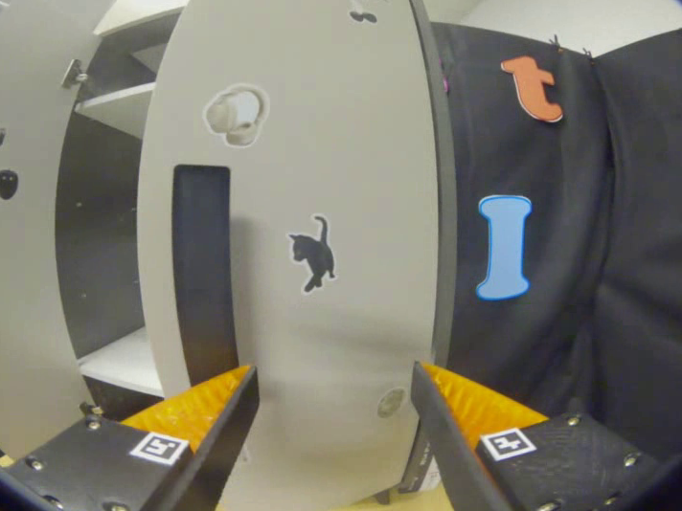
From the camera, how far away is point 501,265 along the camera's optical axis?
743 millimetres

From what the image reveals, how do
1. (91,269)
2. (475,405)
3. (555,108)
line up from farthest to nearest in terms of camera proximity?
(555,108)
(91,269)
(475,405)

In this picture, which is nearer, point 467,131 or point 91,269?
point 91,269

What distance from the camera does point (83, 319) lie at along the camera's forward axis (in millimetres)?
345

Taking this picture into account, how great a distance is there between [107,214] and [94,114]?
20.1 cm

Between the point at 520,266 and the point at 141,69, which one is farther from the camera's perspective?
the point at 520,266

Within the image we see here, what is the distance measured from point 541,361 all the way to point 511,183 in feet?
2.077

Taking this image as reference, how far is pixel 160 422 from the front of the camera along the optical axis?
8.3cm

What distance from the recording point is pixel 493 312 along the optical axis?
29.98 inches

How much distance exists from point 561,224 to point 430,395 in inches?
33.58

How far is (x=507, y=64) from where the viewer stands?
0.681m

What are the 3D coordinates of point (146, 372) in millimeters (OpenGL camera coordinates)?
(-279, -197, -350)

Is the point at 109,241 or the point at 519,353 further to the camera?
the point at 519,353

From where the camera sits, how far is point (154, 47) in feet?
1.158

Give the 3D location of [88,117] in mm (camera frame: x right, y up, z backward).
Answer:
(-401, 244, -314)

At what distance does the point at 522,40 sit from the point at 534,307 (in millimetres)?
1013

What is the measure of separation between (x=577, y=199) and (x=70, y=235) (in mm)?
1167

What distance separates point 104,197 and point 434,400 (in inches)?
21.94

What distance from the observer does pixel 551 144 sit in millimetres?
692

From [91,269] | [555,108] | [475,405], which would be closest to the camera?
[475,405]

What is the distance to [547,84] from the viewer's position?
0.671 meters

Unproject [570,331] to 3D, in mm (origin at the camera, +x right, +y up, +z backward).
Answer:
(733, -285, -755)

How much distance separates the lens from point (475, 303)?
764mm
